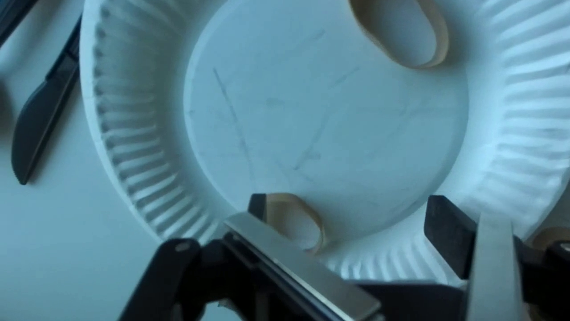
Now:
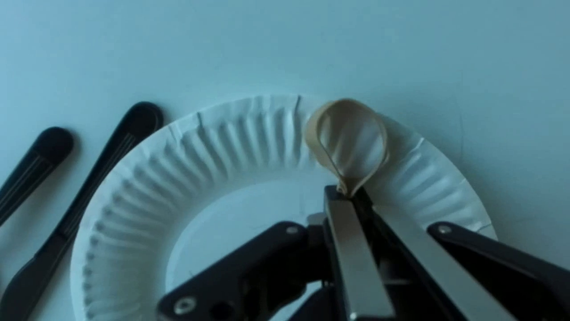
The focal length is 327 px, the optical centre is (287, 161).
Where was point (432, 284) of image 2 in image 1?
on the gripper
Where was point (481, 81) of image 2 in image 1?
out of view
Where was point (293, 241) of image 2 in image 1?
on the gripper
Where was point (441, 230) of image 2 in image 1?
on the gripper
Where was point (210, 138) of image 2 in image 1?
out of view
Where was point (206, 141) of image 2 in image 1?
out of view
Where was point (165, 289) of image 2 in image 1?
[177, 123]
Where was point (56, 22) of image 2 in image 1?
out of view
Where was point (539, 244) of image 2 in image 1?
out of view
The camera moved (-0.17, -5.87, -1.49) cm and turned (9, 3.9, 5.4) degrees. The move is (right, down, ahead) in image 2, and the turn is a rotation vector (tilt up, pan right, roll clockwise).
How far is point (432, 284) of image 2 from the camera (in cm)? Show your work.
In image 1: it moves with the camera, so can't triangulate
Depth ≈ 8.7 cm
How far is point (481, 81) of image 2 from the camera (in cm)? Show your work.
In image 1: out of view, so can't triangulate
Depth ≈ 15.5 cm
